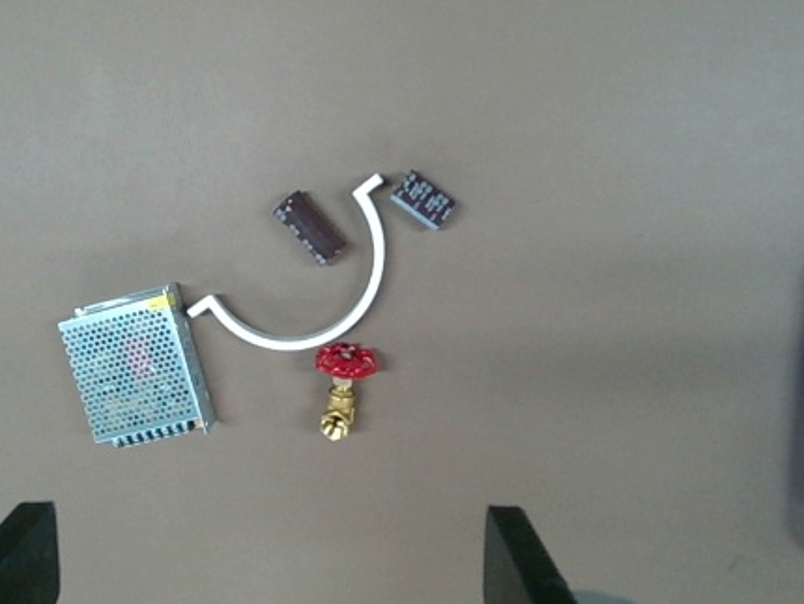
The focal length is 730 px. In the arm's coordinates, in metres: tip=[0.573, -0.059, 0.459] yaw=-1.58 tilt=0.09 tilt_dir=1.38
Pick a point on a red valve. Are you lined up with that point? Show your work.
Red valve: pixel (344, 361)
Spot straight below the gripper: (352, 308)
Offset right in the picture: about -0.007 m
Offset up in the picture: about -0.043 m
Picture right, in the arm's axes = (cos(yaw), sin(yaw)) = (cos(-1.58), sin(-1.58)) = (-0.009, -1.000)
Picture up, in the arm's axes = (-sin(yaw), cos(yaw)) = (1.000, -0.009)
Move = offset right * picture right + offset up * picture up = -0.007 * (-0.009, -1.000) + (-0.043) * (1.000, -0.009) = (-0.043, 0.007) m
New position = tip + move = (0.573, -0.059) + (-0.043, 0.007) = (0.530, -0.052) m
Length of the move = sqrt((-0.043)^2 + 0.007^2) = 0.044 m
Lined up (within 0.02 m)? 0.044 >= 0.02, so no
